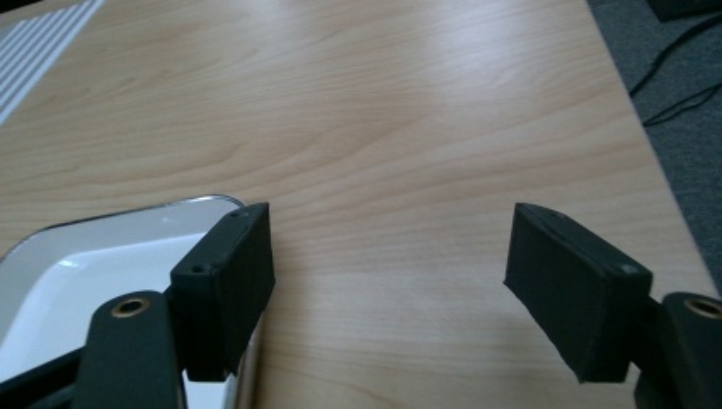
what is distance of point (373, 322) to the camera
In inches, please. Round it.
Roughly 6 inches.
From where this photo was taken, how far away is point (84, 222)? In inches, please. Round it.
Maybe 7 inches.
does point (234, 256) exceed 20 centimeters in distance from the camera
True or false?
False.
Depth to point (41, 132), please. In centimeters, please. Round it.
I'd say 31 centimeters.
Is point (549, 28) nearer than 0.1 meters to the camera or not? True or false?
False.
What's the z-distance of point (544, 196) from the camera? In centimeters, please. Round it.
The camera is 15 centimeters from point (544, 196).
